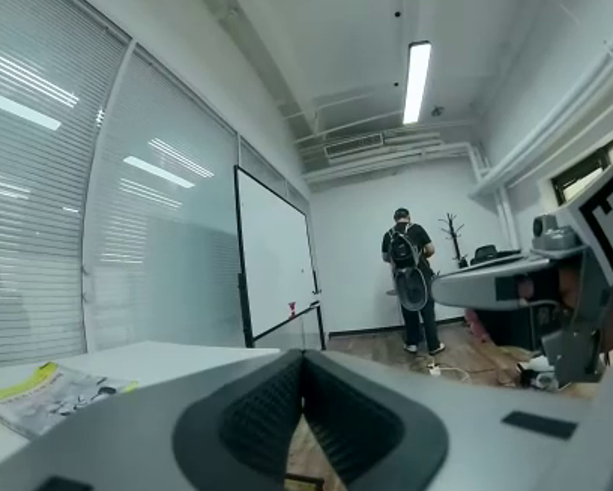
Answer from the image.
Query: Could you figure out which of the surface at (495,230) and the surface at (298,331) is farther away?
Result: the surface at (495,230)
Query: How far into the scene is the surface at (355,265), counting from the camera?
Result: roughly 3.54 m
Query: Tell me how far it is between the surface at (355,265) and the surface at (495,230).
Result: roughly 2.29 m
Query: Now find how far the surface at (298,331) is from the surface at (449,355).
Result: roughly 1.64 m
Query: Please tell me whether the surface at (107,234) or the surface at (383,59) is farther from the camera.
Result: the surface at (383,59)
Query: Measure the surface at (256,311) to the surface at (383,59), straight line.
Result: roughly 3.01 m
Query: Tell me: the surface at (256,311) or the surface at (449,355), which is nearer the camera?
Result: the surface at (256,311)
